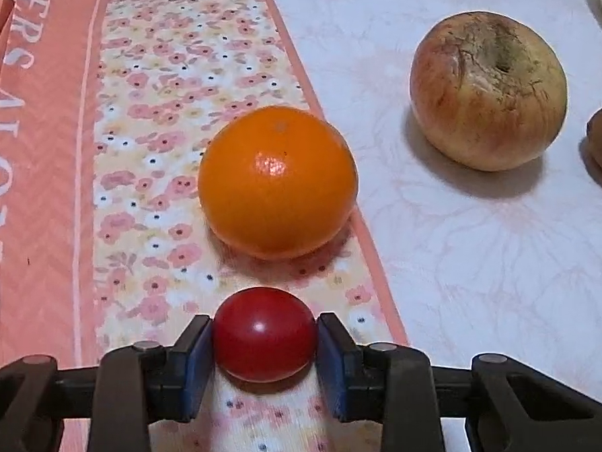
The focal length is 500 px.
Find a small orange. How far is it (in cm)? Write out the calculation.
Position in the image: (278, 177)
Edge pixels: (206, 220), (347, 147)
Size in pixels = sqrt((347 - 206)^2 + (220 - 147)^2) = 159 px
Real size ≈ 5.6 cm
Depth = focal length * real size / size in pixels = 500 * 5.6 / 159 = 17.6 cm
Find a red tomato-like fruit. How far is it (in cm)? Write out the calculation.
Position in the image: (263, 329)
Edge pixels: (264, 287), (264, 382)
Size in pixels = 382 - 287 = 95 px
Real size ≈ 2.9 cm
Depth = focal length * real size / size in pixels = 500 * 2.9 / 95 = 15.3 cm
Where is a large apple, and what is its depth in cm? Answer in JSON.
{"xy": [487, 79], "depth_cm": 18.0}
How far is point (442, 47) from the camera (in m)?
0.190
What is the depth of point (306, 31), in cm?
28.2
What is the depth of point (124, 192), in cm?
20.9
